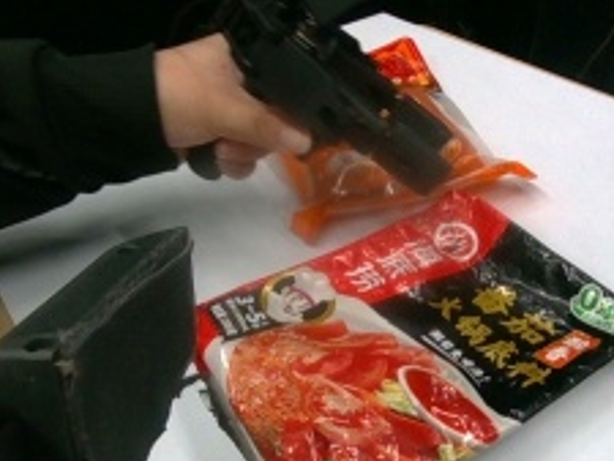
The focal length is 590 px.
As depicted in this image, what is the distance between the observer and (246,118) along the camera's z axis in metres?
0.323

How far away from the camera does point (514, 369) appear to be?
10.59 inches

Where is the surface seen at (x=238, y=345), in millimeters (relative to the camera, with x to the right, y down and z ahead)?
(-31, 53, 280)

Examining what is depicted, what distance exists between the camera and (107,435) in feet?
0.232

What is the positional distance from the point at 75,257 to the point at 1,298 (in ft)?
0.156

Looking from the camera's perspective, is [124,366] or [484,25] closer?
[124,366]

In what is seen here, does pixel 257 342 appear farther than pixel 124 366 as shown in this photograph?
Yes

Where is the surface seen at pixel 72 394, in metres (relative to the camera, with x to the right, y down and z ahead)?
(-0.025, 0.017, 0.065)

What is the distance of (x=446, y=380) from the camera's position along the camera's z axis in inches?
10.25

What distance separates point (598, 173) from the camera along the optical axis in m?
0.423

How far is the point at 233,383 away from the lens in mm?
266

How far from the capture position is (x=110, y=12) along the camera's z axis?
3.838ft

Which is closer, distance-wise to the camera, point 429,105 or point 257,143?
point 257,143

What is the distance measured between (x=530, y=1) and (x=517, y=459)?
142.7cm

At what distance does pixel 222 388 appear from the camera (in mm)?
266

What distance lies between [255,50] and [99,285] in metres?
0.232

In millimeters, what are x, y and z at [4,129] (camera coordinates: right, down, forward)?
(-156, -52, 326)

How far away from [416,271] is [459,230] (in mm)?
43

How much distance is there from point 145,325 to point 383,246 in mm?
267

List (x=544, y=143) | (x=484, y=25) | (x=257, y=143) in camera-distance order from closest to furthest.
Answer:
(x=257, y=143), (x=544, y=143), (x=484, y=25)

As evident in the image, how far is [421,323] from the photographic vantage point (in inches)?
11.83

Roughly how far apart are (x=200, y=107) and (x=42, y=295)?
15.4cm

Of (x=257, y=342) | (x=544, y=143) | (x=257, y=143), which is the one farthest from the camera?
(x=544, y=143)
